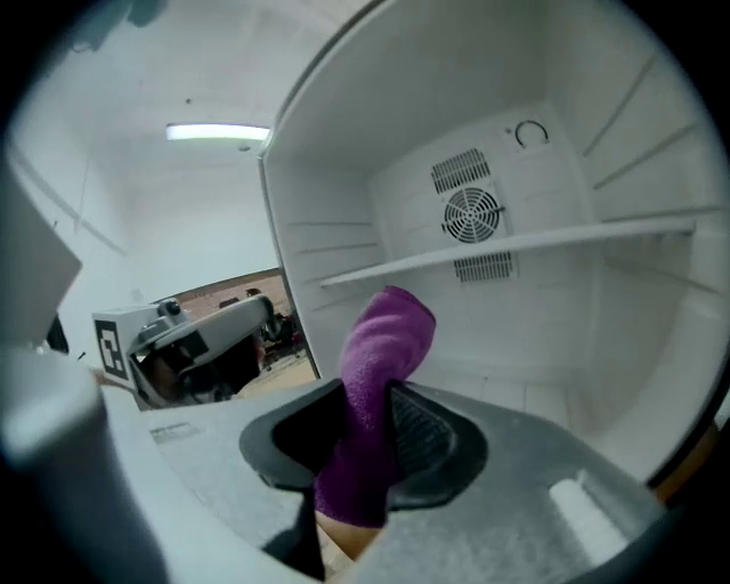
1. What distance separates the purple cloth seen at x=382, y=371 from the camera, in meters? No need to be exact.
The purple cloth seen at x=382, y=371 sits about 0.10 m away.
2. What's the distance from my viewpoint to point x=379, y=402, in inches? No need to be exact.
4 in.
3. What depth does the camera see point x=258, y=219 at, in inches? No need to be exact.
Looks like 112 in.
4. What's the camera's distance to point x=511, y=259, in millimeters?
Looks like 207 mm.
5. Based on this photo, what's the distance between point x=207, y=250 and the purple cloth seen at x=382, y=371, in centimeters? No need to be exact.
~348 cm
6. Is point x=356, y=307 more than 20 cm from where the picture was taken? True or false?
true
